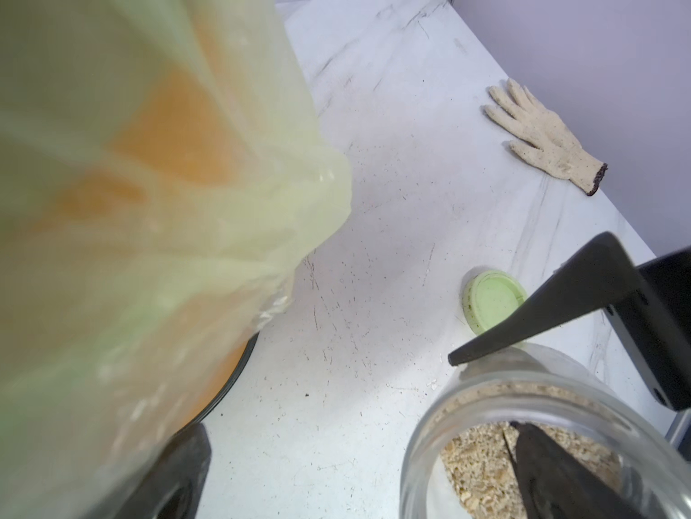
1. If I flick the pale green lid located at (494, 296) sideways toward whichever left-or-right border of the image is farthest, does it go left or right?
left
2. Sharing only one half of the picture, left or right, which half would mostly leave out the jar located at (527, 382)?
left
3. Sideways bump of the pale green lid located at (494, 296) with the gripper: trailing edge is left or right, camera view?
left
